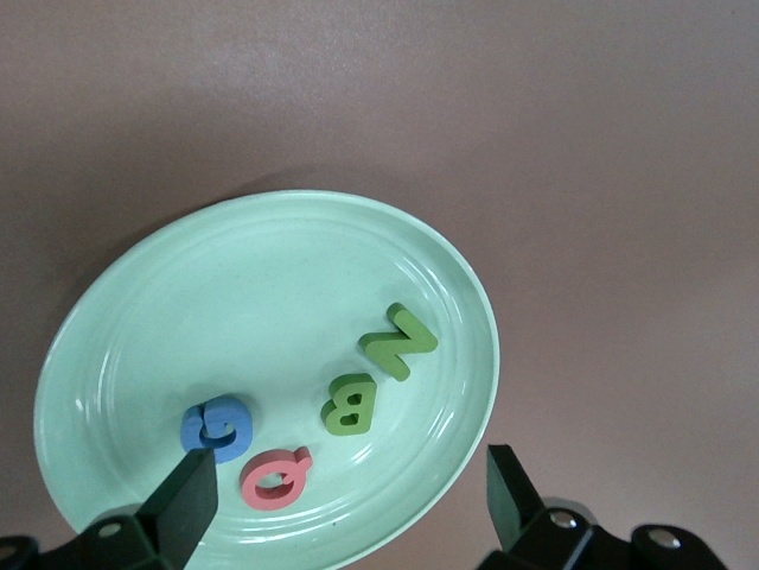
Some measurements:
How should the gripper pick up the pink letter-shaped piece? The gripper should close gently on opposite outer edges of the pink piece and lift it straight up, taking care not to disturb the neighbouring pieces.
Please estimate how far the pale mint plate seen at [237, 309] lies ahead of the gripper tips along its pointing axis. 42 millimeters
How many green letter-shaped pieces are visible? There are two green letter-shaped pieces.
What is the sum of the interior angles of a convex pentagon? The interior angles of a convex pentagon sum to 540 degrees.
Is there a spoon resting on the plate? No, there is no spoon on the plate.
lateral/vertical alignment correction for the pale mint plate seen at [237, 309] Left 52 millimeters, then up 45 millimeters
